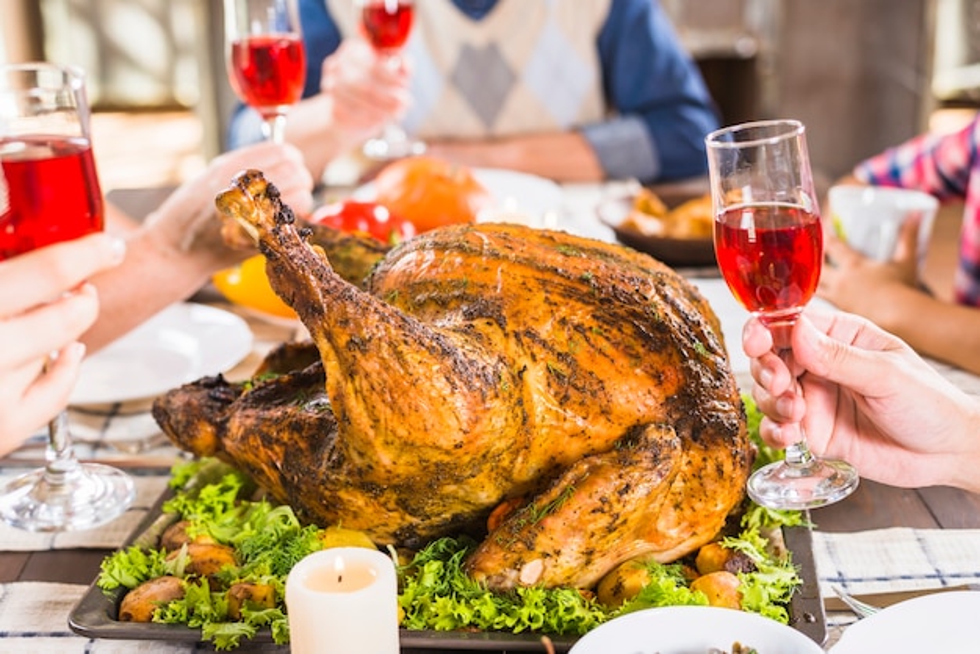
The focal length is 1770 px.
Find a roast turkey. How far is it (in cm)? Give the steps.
Position in the image: (482, 396)
Edges: (163, 396), (750, 448)
Apparent span = sqrt((750 - 163)^2 + (448 - 396)^2) = 589 px
Actual span ≈ 38.4 cm
Distance = focal length * actual span / apparent span = 1770 * 38.4 / 589 = 115.4 cm
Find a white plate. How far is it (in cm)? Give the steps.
Position in the image: (508, 196)
Edges: (357, 188), (561, 201)
Apparent span = sqrt((561 - 357)^2 + (201 - 188)^2) = 204 px
Actual span ≈ 21.1 cm
Distance = focal length * actual span / apparent span = 1770 * 21.1 / 204 = 183.1 cm
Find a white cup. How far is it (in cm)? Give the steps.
Position in the image: (880, 218)
Edges: (830, 212), (932, 224)
Apparent span = sqrt((932 - 830)^2 + (224 - 212)^2) = 103 px
Actual span ≈ 9.1 cm
Distance = focal length * actual span / apparent span = 1770 * 9.1 / 103 = 156.4 cm
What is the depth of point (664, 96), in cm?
219.8
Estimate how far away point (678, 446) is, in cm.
114.1
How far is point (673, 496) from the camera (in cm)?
115.0
